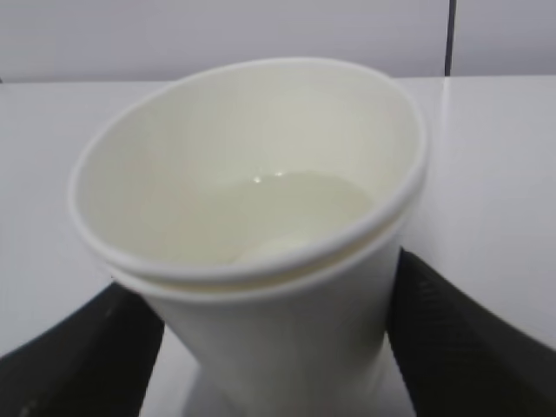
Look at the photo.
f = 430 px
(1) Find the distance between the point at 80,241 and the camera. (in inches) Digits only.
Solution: 8.3
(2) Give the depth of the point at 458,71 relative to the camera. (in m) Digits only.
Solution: 0.281
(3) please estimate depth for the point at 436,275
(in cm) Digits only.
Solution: 10.5
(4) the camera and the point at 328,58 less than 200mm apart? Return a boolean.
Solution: false
